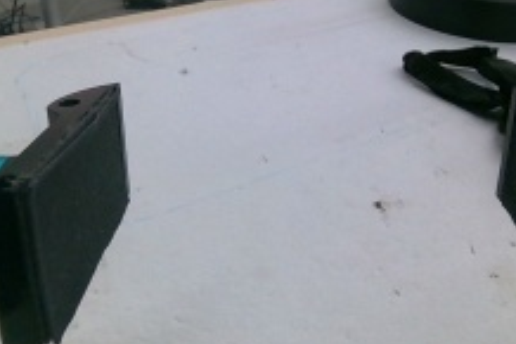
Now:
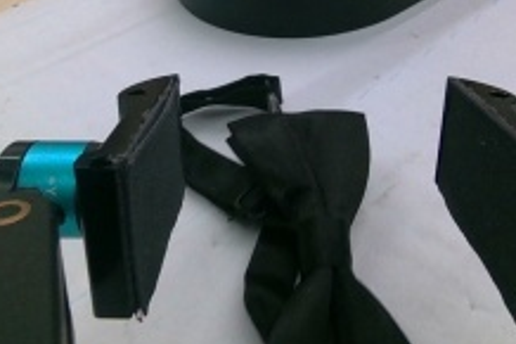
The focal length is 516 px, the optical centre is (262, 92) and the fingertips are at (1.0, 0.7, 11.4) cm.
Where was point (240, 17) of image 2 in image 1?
[448, 22]
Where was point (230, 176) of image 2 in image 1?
[485, 96]
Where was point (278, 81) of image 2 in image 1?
[492, 53]
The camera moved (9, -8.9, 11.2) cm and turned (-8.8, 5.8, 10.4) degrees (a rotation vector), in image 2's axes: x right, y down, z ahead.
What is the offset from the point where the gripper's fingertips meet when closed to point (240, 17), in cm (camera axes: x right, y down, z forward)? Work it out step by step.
Match in image 1: (448, 22)
Lens distortion: small
Without the rotation = (448, 22) rotated by (8.8, -5.8, -10.4) degrees = (374, -86)
Parallax in x = 374 - 240 = 134 px
Pixels from centre = 374 - 262 = 112 px
Depth = (focal length * move right - pixels from centre * move ahead) / parallax = (516 * 9 - 112 * 11.2) / 134 = (4644 - 1254.4) / 134 = 3389.6 / 134 = 25.3 cm
Right of the camera = (x - centre x) * depth / focal length = (240 - 262) * 25.3 / 516 = -1.1 cm
Down from the camera = (y - centre y) * depth / focal length = (17 - 92) * 25.3 / 516 = -3.7 cm
Offset = (right, down, depth) - fingertips = (-1.1, -3.7, 25.3) - (1.0, 0.7, 11.4) = (-2.1, -4.4, 13.9) cm
Would the fingertips close on that exact spot? no
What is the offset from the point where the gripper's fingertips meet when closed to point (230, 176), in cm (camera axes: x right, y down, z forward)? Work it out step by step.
Match in image 1: (485, 96)
Lens distortion: small
Without the rotation = (485, 96) rotated by (8.8, -5.8, -10.4) degrees = (419, -17)
Parallax in y = -17 - 176 = -193 px
Pixels from centre = -17 - 92 = -109 px
Depth = (focal length * move down - pixels from centre * move ahead) / parallax = (516 * (-8.9) - (-109) * 11.2) / (-193) = (-4592.4 - (-1220.8)) / (-193) = -3371.6 / (-193) = 17.5 cm
Right of the camera = (x - centre x) * depth / focal length = (230 - 262) * 17.5 / 516 = -1.1 cm
Down from the camera = (y - centre y) * depth / focal length = (176 - 92) * 17.5 / 516 = 2.8 cm
Offset = (right, down, depth) - fingertips = (-1.1, 2.8, 17.5) - (1.0, 0.7, 11.4) = (-2.1, 2.1, 6.1) cm
Would the fingertips close on that exact spot? no
